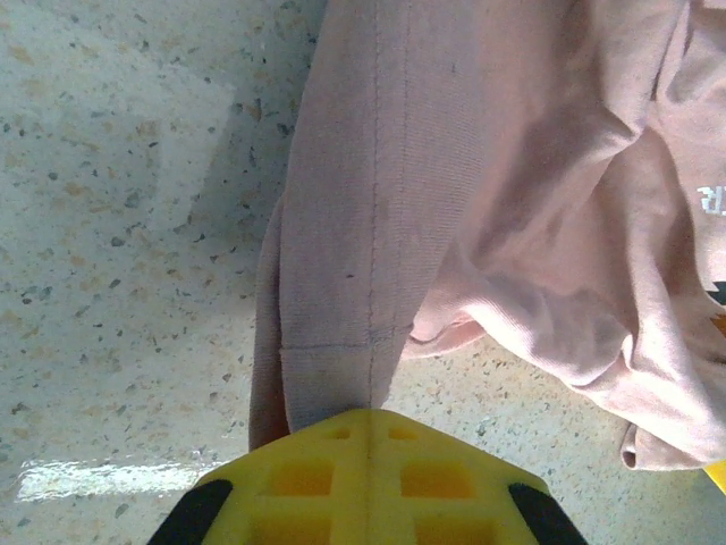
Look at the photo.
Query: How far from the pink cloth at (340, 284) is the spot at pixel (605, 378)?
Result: roughly 18.2 cm
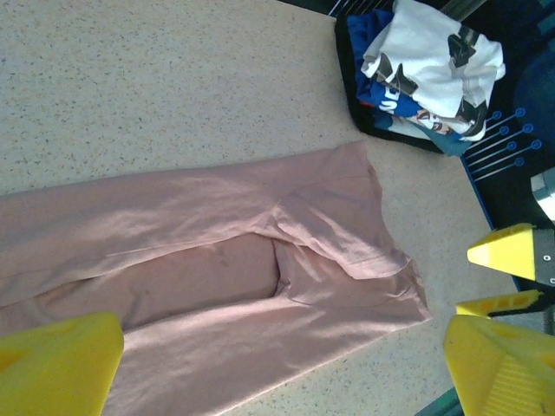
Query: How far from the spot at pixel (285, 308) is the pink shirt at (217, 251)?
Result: roughly 10.5 cm
